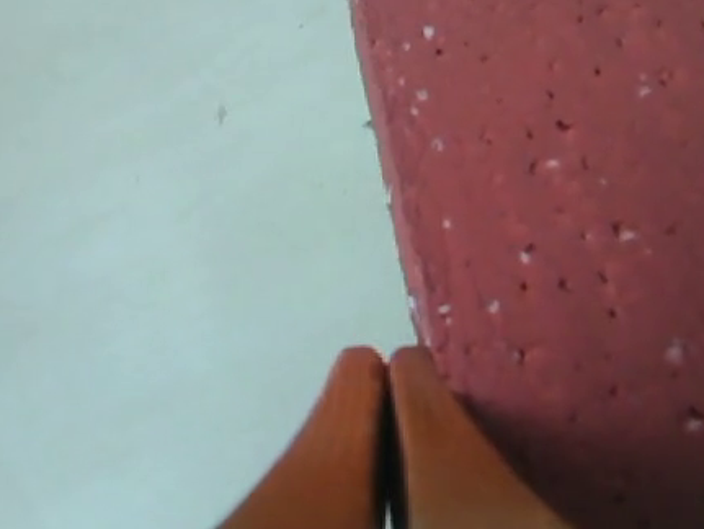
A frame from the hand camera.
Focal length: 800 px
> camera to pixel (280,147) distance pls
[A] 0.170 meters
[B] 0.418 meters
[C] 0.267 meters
C
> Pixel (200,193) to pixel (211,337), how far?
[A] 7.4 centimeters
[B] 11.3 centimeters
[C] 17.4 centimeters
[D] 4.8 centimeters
D
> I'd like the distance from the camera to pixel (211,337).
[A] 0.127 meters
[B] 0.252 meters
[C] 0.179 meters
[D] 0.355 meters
B
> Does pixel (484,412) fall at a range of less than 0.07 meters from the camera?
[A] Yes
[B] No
B
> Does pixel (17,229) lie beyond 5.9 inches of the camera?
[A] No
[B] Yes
B
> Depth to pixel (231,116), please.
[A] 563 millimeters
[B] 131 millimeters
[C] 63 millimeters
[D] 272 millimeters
D
